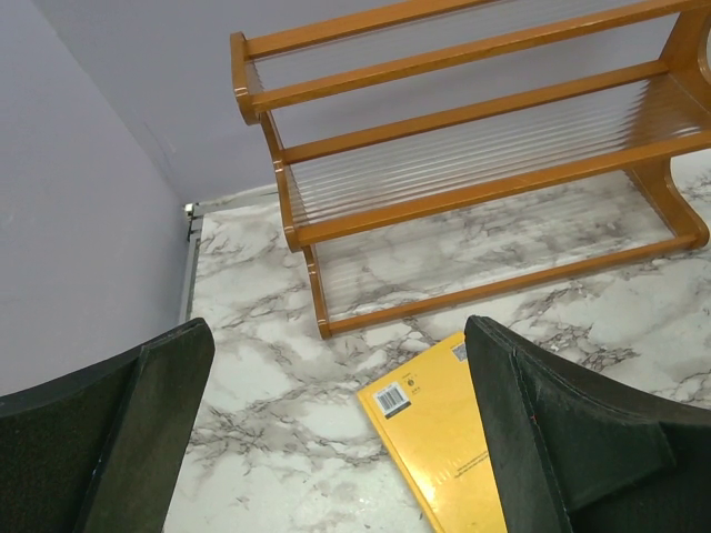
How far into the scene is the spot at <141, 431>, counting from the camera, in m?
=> around 0.100 m
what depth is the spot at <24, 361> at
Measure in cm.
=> around 37.9 cm
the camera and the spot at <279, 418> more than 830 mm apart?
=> nope
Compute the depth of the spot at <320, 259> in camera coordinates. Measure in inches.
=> around 24.6 in
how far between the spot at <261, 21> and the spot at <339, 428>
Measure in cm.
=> around 48.1 cm
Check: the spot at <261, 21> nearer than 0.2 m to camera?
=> nope
